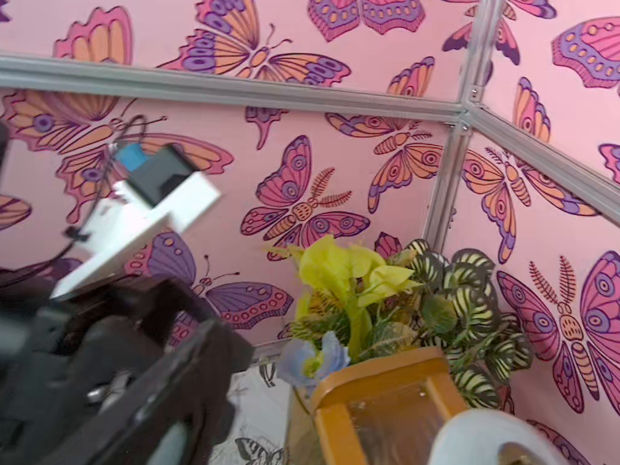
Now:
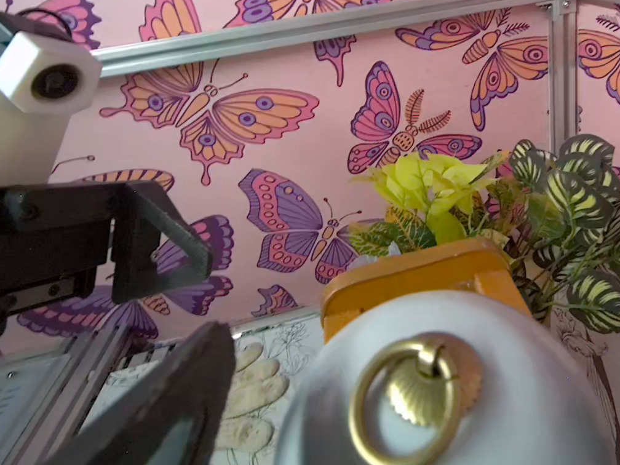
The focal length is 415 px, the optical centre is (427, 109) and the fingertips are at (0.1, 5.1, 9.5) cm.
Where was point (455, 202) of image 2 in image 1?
[382, 298]
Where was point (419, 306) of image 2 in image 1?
[492, 422]
